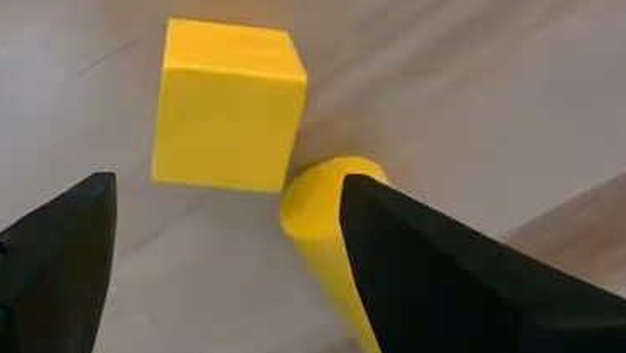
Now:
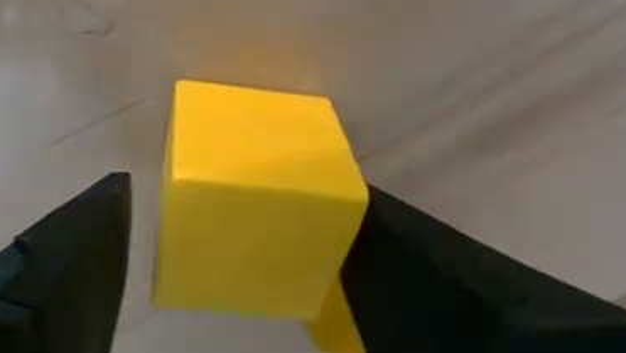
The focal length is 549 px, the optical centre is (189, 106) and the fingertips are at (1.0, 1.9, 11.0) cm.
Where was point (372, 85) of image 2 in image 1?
[321, 17]
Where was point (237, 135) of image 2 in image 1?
[213, 44]
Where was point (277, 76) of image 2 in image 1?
[247, 13]
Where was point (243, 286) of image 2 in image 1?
[221, 158]
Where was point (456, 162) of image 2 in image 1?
[395, 84]
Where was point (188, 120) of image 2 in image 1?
[177, 36]
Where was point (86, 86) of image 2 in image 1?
[101, 25]
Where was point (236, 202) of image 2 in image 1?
[211, 83]
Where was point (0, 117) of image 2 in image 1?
[36, 52]
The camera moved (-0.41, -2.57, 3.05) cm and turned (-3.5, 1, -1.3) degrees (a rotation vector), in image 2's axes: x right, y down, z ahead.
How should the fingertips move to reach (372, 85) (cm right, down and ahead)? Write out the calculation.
In image 1: (321, 17)
Lens distortion: small
With the camera's turn undone = (321, 17) rotated by (3.5, -1, 1.3) degrees = (315, -14)
Disparity in y = -14 - 85 = -99 px
Pixels from centre = -14 - 106 = -120 px
Depth = (focal length * move down - pixels from centre * move ahead) / disparity = (549 * (-2.57) - (-120) * 3.05) / (-99) = (-1410.93 - (-366)) / (-99) = -1044.93 / (-99) = 10.6 cm
Right of the camera = (x - centre x) * depth / focal length = (372 - 189) * 10.6 / 549 = 3.5 cm
Down from the camera = (y - centre y) * depth / focal length = (85 - 106) * 10.6 / 549 = -0.4 cm
From the fingertips = (right, down, depth) - fingertips = (3.5, -0.4, 10.6) - (1.0, 1.9, 11.0) = (2.5, -2.3, -0.4) cm
Would the fingertips close on that exact spot? no
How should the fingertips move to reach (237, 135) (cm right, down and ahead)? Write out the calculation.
In image 1: (213, 44)
Lens distortion: small
With the camera's turn undone = (213, 44) rotated by (3.5, -1, 1.3) degrees = (205, 10)
Disparity in y = 10 - 135 = -125 px
Pixels from centre = 10 - 106 = -96 px
Depth = (focal length * move down - pixels from centre * move ahead) / disparity = (549 * (-2.57) - (-96) * 3.05) / (-125) = (-1410.93 - (-292.8)) / (-125) = -1118.13 / (-125) = 8.9 cm
Right of the camera = (x - centre x) * depth / focal length = (237 - 189) * 8.9 / 549 = 0.8 cm
Down from the camera = (y - centre y) * depth / focal length = (135 - 106) * 8.9 / 549 = 0.5 cm
From the fingertips = (right, down, depth) - fingertips = (0.8, 0.5, 8.9) - (1.0, 1.9, 11.0) = (-0.2, -1.4, -2.1) cm
Would the fingertips close on that exact spot? no
